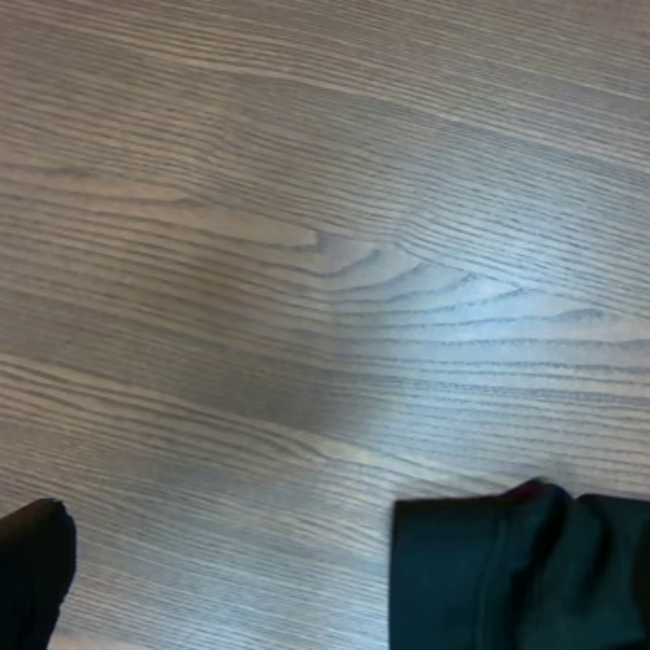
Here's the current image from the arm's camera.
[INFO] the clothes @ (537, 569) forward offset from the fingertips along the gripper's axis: 7.5 inches.
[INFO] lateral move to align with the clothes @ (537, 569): 4.4 inches to the right.
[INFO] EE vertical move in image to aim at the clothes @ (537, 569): Down.
